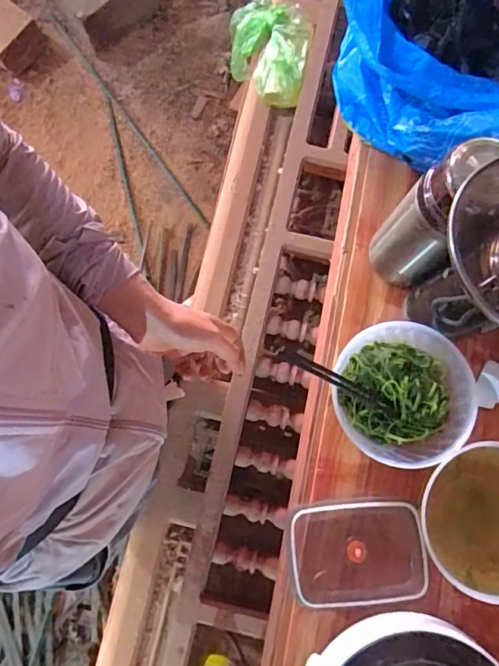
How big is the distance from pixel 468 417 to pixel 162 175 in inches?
47.51

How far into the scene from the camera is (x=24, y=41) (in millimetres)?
1520

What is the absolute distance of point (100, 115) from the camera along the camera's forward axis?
1525mm

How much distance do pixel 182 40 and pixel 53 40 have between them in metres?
0.431

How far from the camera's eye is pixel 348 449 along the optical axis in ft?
2.207

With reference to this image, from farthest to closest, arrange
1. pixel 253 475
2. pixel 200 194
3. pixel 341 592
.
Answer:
pixel 200 194
pixel 253 475
pixel 341 592

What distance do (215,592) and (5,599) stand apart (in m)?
0.709

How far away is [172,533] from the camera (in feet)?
2.754

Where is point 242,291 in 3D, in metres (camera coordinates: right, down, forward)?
(-0.014, -0.083, 0.931)

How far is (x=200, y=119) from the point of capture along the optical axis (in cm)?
153.4

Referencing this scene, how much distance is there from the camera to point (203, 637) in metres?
0.820

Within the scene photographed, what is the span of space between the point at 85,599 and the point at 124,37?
167.5cm

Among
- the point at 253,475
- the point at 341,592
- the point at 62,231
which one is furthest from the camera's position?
the point at 253,475

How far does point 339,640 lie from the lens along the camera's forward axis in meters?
0.583

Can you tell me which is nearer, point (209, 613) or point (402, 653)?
point (402, 653)

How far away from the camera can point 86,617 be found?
3.986 ft

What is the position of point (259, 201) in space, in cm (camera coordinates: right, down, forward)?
(1.9, -27.4, 97.7)

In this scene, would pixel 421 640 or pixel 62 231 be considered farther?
pixel 421 640

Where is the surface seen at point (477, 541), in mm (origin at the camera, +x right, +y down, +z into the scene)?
(294, 268, 639)

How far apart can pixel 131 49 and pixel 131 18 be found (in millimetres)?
107

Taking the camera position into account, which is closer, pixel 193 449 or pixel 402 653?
pixel 402 653

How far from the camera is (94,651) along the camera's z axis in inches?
46.94

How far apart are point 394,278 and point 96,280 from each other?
0.443 meters
